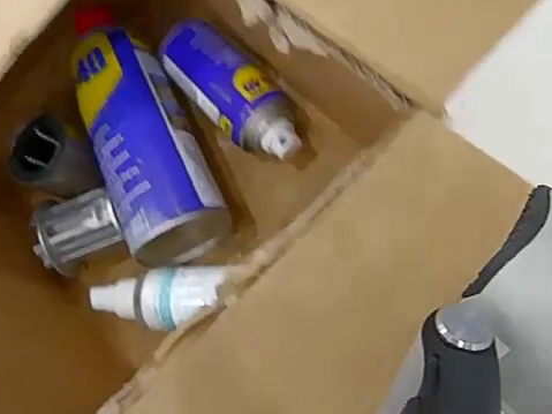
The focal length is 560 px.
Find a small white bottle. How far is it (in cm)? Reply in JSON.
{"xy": [161, 299], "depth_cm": 33.1}
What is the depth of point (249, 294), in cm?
19.3
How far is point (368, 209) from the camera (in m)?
0.180
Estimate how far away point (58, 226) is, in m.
0.379
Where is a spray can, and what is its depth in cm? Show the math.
Pixel: (208, 67)
Edges: (207, 117), (257, 66)
Size in the image = sqrt((257 - 207)**2 + (117 - 66)**2) = 71 px
Physical size ~ 4.5 cm
Depth = focal length * physical size / size in the image = 560 * 4.5 / 71 = 35.5 cm
